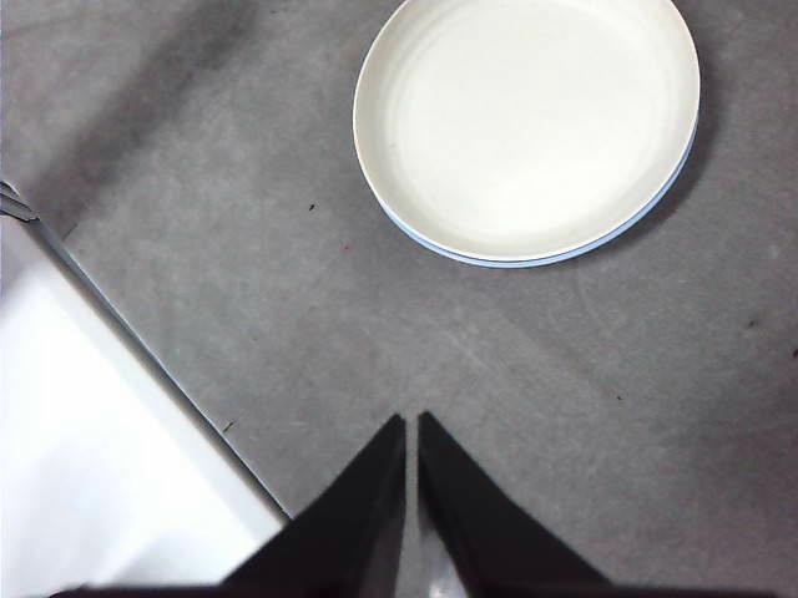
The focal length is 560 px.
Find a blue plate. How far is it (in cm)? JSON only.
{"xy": [516, 264], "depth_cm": 32.1}
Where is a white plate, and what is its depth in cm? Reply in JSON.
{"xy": [526, 122], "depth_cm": 35.7}
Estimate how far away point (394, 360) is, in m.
0.346
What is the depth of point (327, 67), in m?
0.422
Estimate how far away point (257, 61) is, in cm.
44.1
